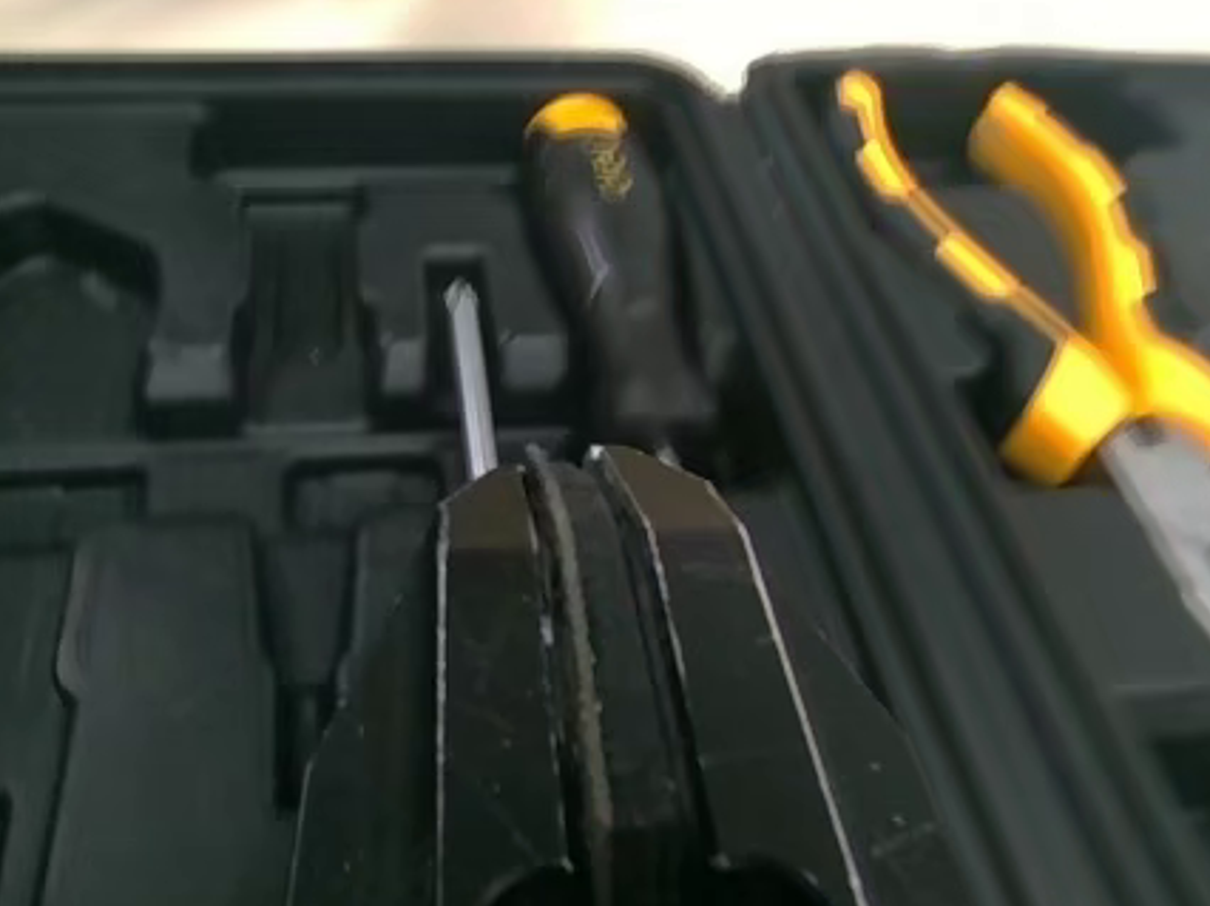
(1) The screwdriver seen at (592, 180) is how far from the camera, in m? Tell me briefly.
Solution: The depth of the screwdriver seen at (592, 180) is 0.201 meters.
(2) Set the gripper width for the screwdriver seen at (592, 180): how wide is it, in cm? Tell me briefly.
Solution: A gripper closing on the screwdriver seen at (592, 180) needs an opening of about 2.1 centimeters.
